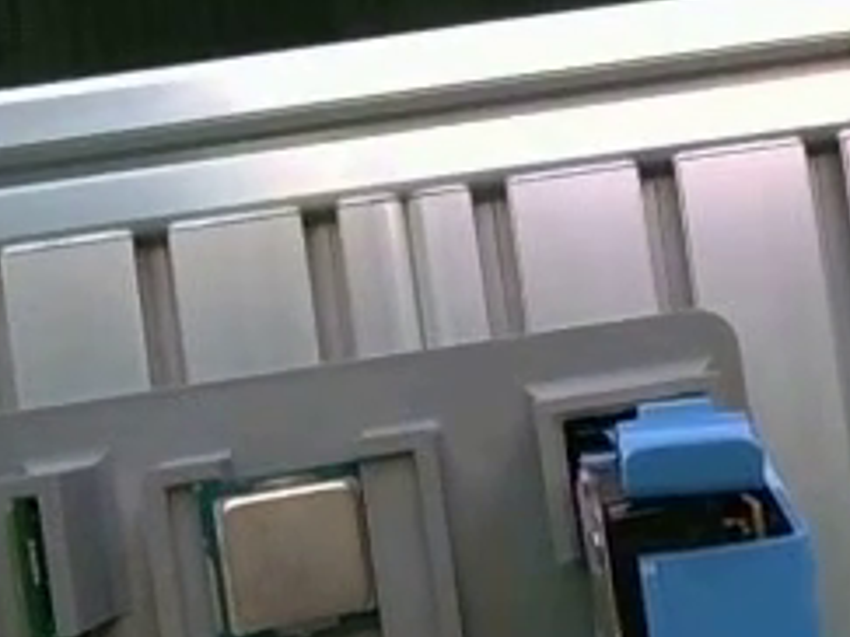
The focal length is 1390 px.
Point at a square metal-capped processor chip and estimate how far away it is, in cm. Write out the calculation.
Position in the image: (292, 565)
Opposite edges: (278, 484), (303, 636)
Apparent size = √((303 - 278)² + (636 - 484)²) = 154 px
Real size ≈ 3.4 cm
Distance from the camera = focal length × real size / apparent size = 1390 × 3.4 / 154 = 30.7 cm
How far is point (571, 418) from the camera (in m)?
0.304
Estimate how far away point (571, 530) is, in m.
0.297
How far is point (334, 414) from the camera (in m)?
0.313
